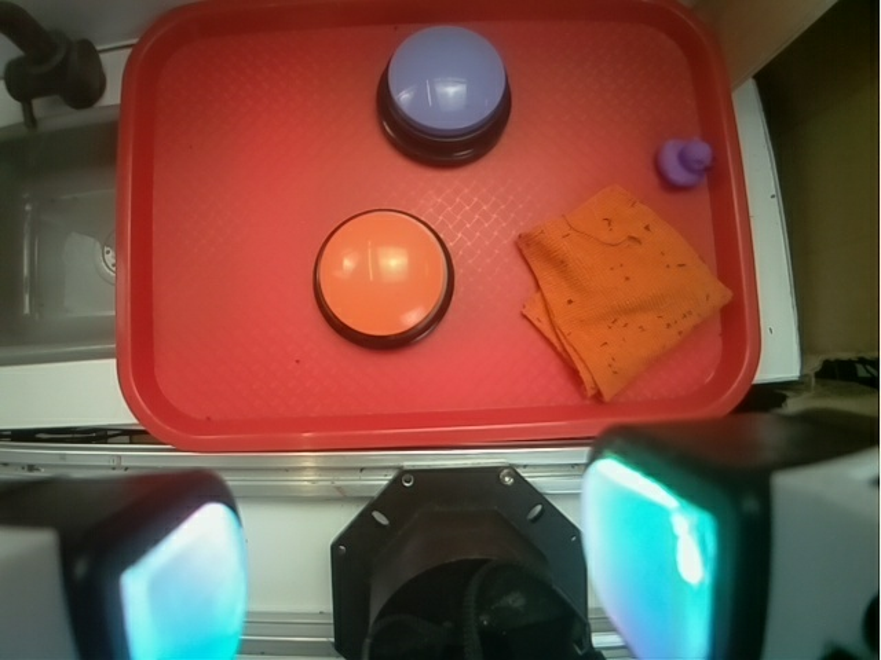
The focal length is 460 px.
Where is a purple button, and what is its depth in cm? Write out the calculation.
Position in the image: (448, 79)
Edge pixels: (388, 81), (505, 81)
Apparent span = 505 - 388 = 117 px
Actual span ~ 7.7 cm
Depth = focal length * actual span / apparent span = 460 * 7.7 / 117 = 30.3 cm
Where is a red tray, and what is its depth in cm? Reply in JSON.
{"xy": [255, 145], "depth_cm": 32.2}
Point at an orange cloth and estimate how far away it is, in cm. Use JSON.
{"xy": [635, 288], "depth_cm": 30.0}
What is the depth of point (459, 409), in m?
0.31
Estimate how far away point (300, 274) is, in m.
0.32
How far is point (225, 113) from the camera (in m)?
0.32
